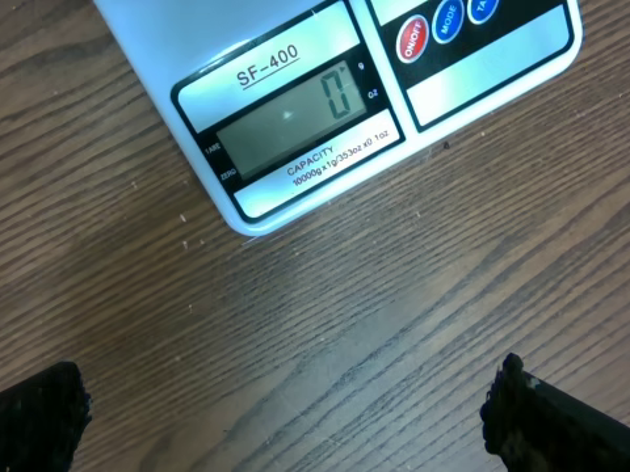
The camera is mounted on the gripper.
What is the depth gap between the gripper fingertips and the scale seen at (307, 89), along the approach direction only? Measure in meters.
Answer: 0.085
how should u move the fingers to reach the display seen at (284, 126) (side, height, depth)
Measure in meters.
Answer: left: 0.003, up: 0.041, forward: 0.082
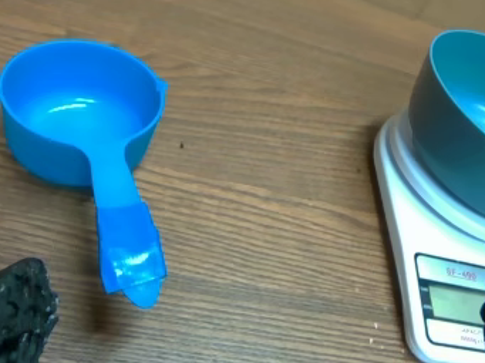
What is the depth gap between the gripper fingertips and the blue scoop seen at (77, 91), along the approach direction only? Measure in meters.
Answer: 0.207
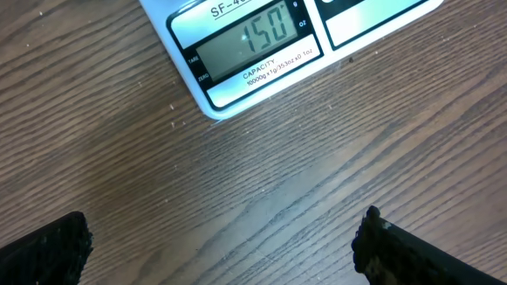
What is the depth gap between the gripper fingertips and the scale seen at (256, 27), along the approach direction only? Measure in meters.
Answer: 0.084
